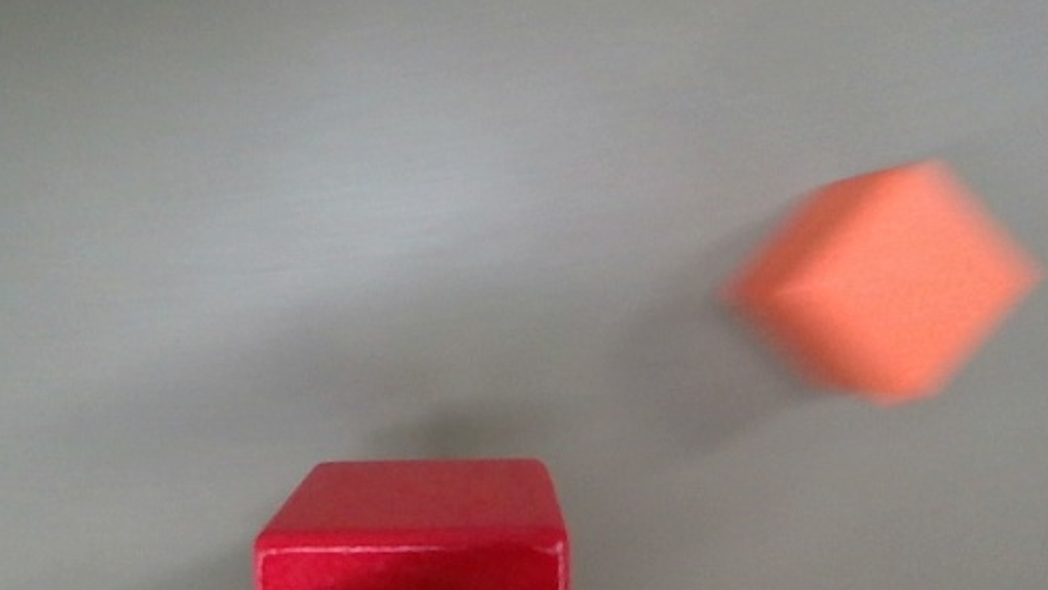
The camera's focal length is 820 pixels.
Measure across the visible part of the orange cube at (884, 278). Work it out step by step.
Physical span ≈ 7.1 cm
Endpoints: (804, 202), (967, 356)
Span in the image = √((967 − 804)² + (356 − 202)²) = 224 px
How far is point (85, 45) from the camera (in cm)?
24.6
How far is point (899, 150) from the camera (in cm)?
27.1
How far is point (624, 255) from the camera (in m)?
0.266
